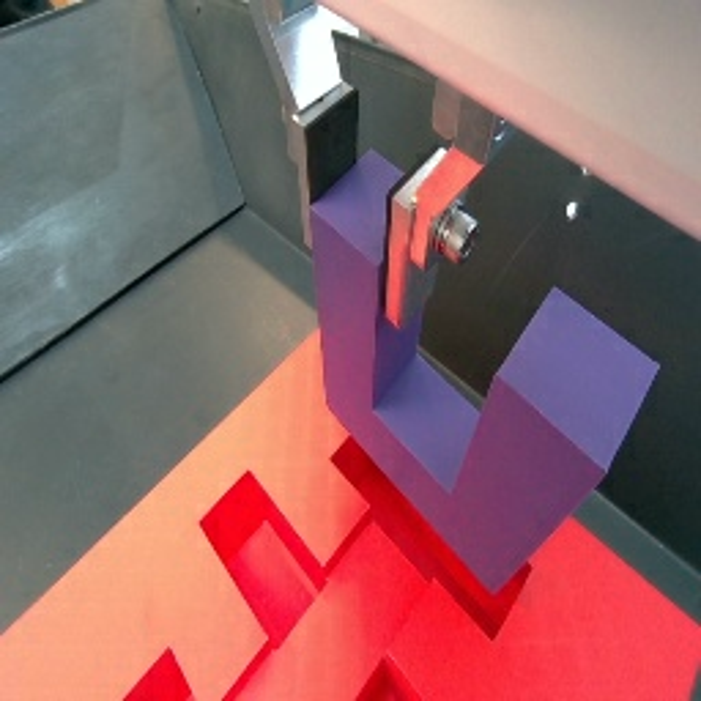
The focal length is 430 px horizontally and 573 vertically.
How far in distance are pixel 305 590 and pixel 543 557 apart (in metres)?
0.13

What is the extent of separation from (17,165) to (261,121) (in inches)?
8.76

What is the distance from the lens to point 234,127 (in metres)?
0.45

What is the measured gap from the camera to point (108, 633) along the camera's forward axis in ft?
0.65

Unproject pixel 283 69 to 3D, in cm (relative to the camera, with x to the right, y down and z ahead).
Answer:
(-1.7, -6.0, 12.1)

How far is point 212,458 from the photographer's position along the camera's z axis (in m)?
0.24

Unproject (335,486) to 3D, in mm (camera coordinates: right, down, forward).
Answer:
(-4, 55, 229)

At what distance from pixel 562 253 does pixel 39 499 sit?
371mm

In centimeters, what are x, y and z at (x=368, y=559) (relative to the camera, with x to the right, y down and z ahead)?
(1.3, 8.0, 21.6)

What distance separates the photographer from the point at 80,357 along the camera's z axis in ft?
1.22

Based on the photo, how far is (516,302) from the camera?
28.1 cm

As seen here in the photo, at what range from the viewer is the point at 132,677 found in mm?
188

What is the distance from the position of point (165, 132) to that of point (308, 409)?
0.32 metres

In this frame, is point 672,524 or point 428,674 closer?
point 428,674

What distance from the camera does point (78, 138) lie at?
40.9 centimetres

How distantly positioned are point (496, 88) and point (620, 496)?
26.1 centimetres

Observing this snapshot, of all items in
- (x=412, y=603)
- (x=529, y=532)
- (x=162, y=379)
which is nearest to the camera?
(x=529, y=532)

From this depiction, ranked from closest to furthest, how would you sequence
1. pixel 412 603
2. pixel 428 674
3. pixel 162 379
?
pixel 428 674, pixel 412 603, pixel 162 379

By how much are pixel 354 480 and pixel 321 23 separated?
19.8cm

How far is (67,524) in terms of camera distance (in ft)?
0.95

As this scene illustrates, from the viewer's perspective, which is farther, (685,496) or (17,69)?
(17,69)

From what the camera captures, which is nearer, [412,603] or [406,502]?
[412,603]

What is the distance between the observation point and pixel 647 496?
251 mm
